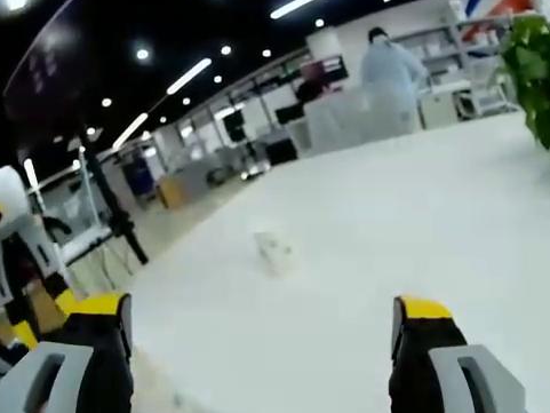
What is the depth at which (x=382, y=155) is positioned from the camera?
765mm

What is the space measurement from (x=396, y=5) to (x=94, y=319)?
5.407 meters

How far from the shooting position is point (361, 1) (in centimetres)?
323.5

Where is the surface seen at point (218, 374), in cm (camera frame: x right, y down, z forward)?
(-6.1, 19.7, 22.8)

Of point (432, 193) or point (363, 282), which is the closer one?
point (363, 282)

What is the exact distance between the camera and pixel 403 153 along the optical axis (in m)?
0.685

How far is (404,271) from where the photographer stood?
0.911 ft

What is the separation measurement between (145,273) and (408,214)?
0.635 m

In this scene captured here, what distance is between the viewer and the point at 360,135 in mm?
1016

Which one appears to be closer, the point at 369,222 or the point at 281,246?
the point at 281,246

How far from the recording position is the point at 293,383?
0.194m

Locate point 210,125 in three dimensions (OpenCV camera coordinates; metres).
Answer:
(-1.496, -1.907, 5.358)

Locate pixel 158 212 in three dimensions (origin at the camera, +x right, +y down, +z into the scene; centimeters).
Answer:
(-271.5, 16.2, 522.9)

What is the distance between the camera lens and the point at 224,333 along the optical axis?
295 millimetres

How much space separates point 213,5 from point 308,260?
11.688 ft

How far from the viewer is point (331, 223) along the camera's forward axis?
1.571 feet

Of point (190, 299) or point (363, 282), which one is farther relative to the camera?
point (190, 299)

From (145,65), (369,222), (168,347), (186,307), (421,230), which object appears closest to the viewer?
(168,347)

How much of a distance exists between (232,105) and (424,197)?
5640mm

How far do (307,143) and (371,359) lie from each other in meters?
2.030

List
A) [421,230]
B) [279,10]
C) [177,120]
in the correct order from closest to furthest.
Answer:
[421,230] → [279,10] → [177,120]

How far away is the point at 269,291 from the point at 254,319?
58 millimetres

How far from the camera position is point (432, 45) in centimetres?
301.6
